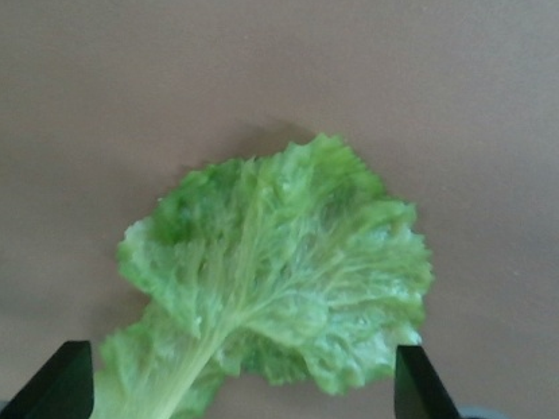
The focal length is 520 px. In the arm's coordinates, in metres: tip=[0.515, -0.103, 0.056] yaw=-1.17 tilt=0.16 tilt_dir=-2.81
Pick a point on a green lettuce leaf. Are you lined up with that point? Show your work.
Green lettuce leaf: at (283, 268)
Where the gripper would land: (254, 295)
Error right in the image ≈ 0.012 m
Error up in the image ≈ 0.010 m
Image right, in the arm's axes = (cos(yaw), sin(yaw)) = (cos(-1.17), sin(-1.17)) = (0.390, -0.921)
Image up, in the arm's axes = (-sin(yaw), cos(yaw)) = (0.921, 0.390)
Move = error right × image right + error up × image up = 0.012 × (0.390, -0.921) + 0.010 × (0.921, 0.390) = (0.014, -0.007) m
Target = tip + move = (0.515, -0.103) + (0.014, -0.007) = (0.529, -0.110) m
Length of the move = √(0.014² + (-0.007)²) = 0.016 m
Lined up (within 0.02 m)? 0.016 < 0.02, so yes
